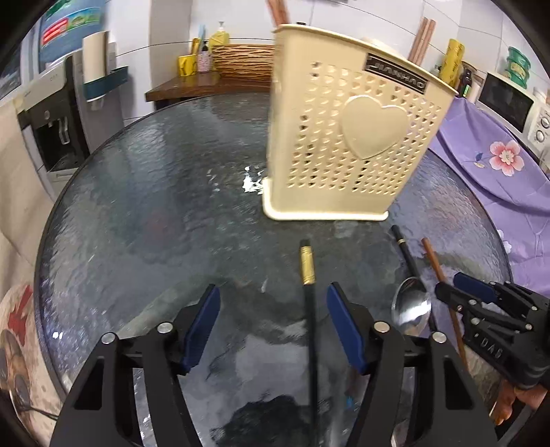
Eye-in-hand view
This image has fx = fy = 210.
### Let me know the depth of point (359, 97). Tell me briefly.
About 10.3 cm from the camera.

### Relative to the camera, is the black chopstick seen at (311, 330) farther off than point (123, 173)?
no

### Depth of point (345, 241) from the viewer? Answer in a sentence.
Point (345, 241) sits about 18.4 cm away.

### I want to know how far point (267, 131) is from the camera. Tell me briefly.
Around 31.5 cm.

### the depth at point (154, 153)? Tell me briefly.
Somewhere near 25.1 cm.

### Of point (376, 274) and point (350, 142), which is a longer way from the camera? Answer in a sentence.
The farther one is point (376, 274).

